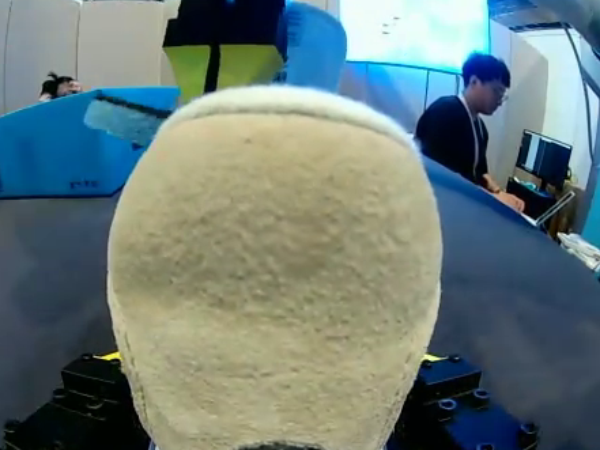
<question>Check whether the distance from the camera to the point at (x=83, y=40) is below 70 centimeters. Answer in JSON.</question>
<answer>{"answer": false}</answer>
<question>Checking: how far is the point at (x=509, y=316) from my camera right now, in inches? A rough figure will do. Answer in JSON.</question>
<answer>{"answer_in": 7}</answer>
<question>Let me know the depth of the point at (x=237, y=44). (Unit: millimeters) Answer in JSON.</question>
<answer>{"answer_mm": 85}</answer>
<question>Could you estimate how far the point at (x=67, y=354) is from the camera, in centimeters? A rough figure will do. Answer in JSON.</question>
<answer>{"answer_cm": 11}</answer>
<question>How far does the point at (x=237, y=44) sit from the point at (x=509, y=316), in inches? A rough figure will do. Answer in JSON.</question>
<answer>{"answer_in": 10}</answer>
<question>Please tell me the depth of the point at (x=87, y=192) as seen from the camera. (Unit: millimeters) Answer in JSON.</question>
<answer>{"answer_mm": 303}</answer>
